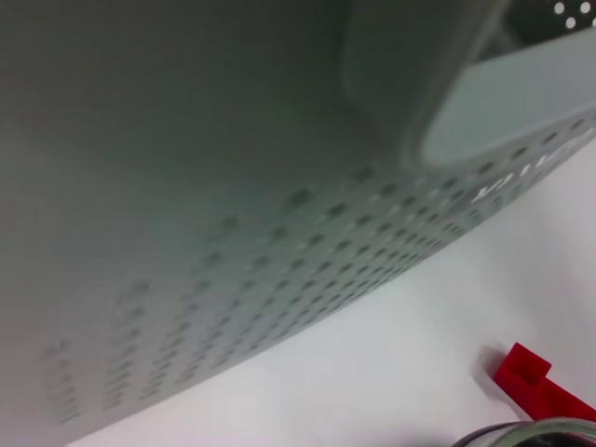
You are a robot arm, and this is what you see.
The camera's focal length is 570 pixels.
Input: From the camera's viewpoint, is the point at [395, 302] closer in than the point at [535, 62]? Return a boolean.
Output: false
Input: Tell me the distance from the viewpoint to the point at [490, 285]. (Unit: inches) Number only.
Output: 9.8
Input: Is it the point at [469, 246] or the point at [327, 322] that's closer to the camera?
Output: point at [327, 322]
Input: How far from the camera would you say the point at [516, 225] is, in inches? Number only.
Output: 10.6
Input: depth of the point at [590, 378]
(Unit: inches) Number only.
Output: 9.6
